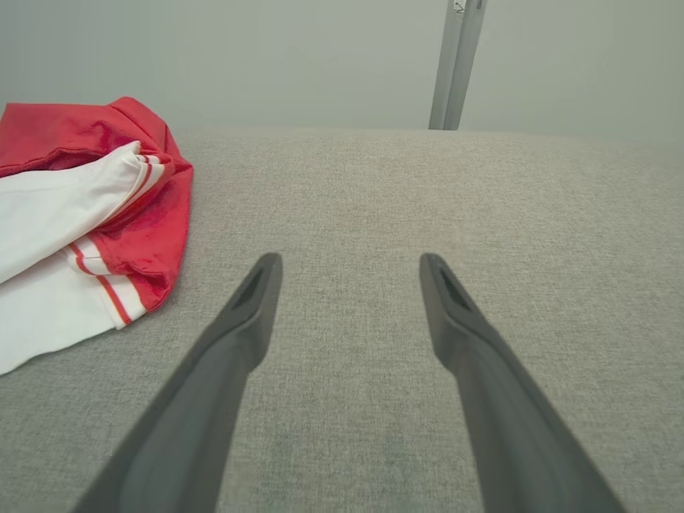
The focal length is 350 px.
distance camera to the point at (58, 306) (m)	0.199
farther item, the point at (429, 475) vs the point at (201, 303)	point at (201, 303)
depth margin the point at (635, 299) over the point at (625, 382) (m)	0.034
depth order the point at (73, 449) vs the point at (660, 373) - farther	point at (660, 373)
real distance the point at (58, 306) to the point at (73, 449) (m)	0.088
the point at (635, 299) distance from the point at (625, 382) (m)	0.062
